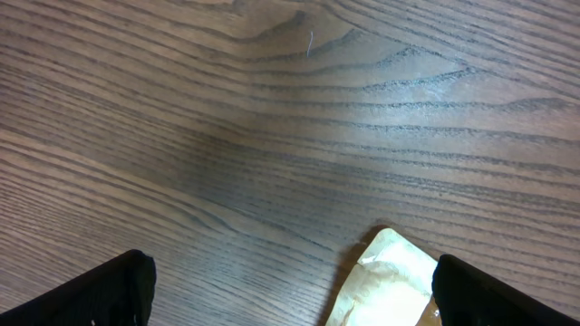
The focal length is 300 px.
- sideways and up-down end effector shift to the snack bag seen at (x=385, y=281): 0.055 m to the right, 0.062 m down.
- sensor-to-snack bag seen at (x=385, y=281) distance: 0.168 m.
